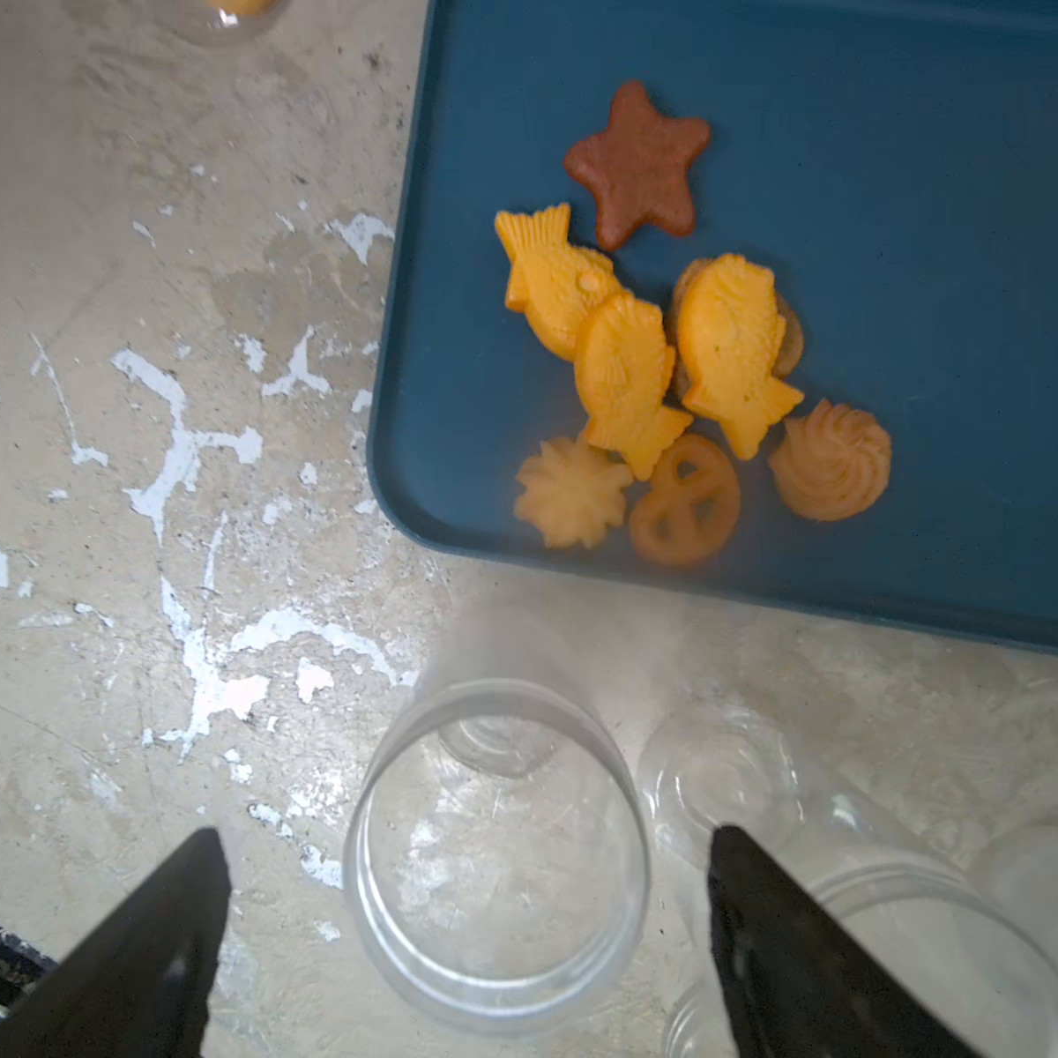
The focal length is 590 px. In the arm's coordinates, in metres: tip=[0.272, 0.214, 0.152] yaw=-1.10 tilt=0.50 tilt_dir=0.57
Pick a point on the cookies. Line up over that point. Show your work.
Cookies: pixel (628, 368)
Where the gripper would land: (485, 675)
Error right in the image ≈ 0.048 m
Error up in the image ≈ 0.105 m
Image right, in the arm's axes = (cos(yaw), sin(yaw)) = (cos(-1.10), sin(-1.10)) = (0.454, -0.891)
Image up, in the arm's axes = (-sin(yaw), cos(yaw)) = (0.891, 0.454)
Move = error right · image right + error up · image up = 0.048 · (0.454, -0.891) + 0.105 · (0.891, 0.454) = (0.115, 0.005) m
Target = tip + move = (0.272, 0.214) + (0.115, 0.005) = (0.387, 0.219) m
Length of the move = √(0.115² + 0.005²) = 0.115 m
Lined up before moving (within 0.02 m)? 0.115 ≥ 0.02, so no
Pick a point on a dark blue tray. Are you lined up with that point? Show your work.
Dark blue tray: pixel (1039, 276)
Where the gripper would land: (485, 675)
Error right in the image ≈ 0.204 m
Error up in the image ≈ 0.143 m
Image right, in the arm's axes = (cos(yaw), sin(yaw)) = (cos(-1.10), sin(-1.10)) = (0.454, -0.891)
Image up, in the arm's axes = (-sin(yaw), cos(yaw)) = (0.891, 0.454)
Move = error right · image right + error up · image up = 0.204 · (0.454, -0.891) + 0.143 · (0.891, 0.454) = (0.220, -0.117) m
Target = tip + move = (0.272, 0.214) + (0.220, -0.117) = (0.492, 0.097) m
Length of the move = √(0.220² + (-0.117)²) = 0.249 m
Lined up (within 0.02 m)? 0.249 ≥ 0.02, so no
